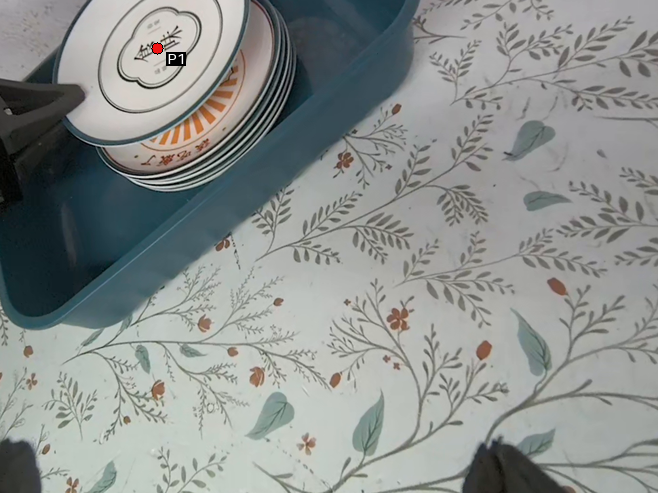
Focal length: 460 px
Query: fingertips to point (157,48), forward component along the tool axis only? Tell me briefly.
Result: 0.328m.
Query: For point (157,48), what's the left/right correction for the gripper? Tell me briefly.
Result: Maybe 0.083m left.
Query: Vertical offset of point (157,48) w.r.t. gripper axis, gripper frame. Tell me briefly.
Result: 0.032m up relative to the gripper axis.
